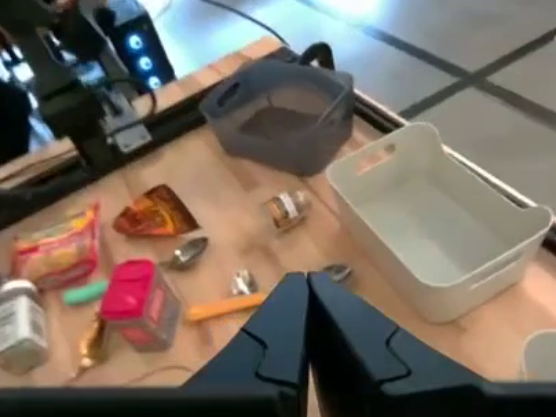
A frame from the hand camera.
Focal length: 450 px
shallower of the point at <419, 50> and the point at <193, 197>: point at <193, 197>
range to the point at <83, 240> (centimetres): 59
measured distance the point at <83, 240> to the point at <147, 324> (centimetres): 21
